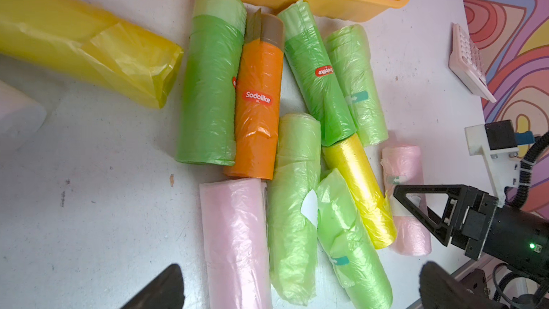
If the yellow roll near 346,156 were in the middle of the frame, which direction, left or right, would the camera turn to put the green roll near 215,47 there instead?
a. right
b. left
b

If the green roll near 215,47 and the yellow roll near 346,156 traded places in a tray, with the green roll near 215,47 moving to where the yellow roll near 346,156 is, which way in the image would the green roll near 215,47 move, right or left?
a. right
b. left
a

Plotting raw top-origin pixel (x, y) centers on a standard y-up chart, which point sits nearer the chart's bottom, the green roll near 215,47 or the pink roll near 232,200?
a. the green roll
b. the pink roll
a

